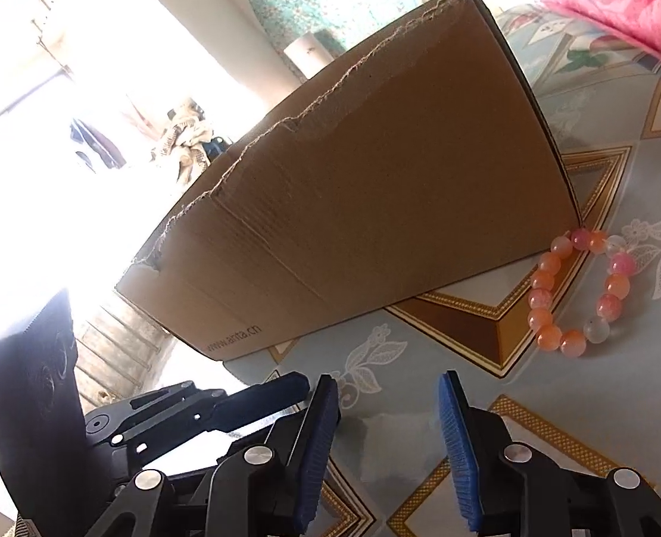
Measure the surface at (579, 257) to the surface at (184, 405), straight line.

198 millimetres

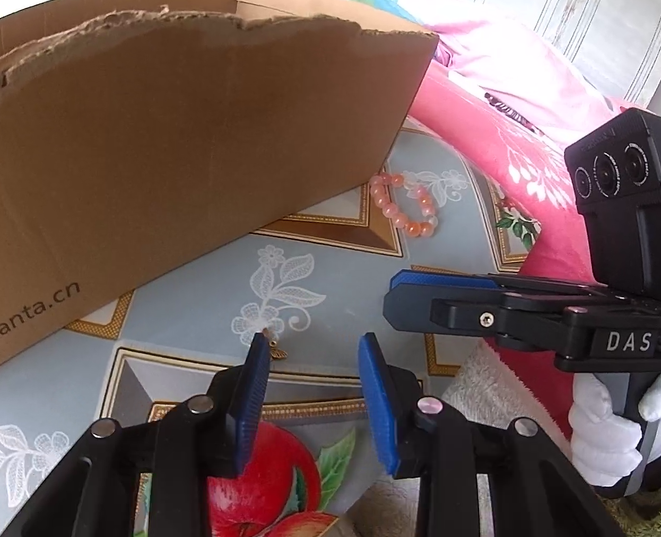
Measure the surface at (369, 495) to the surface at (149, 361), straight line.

104 millimetres

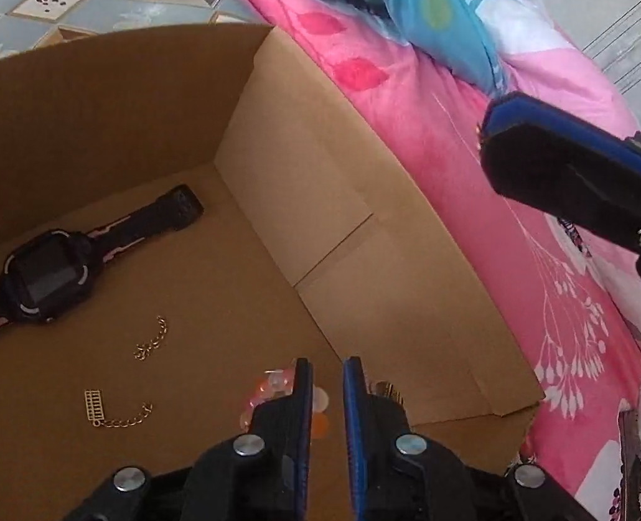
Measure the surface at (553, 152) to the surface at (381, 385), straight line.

168 millimetres

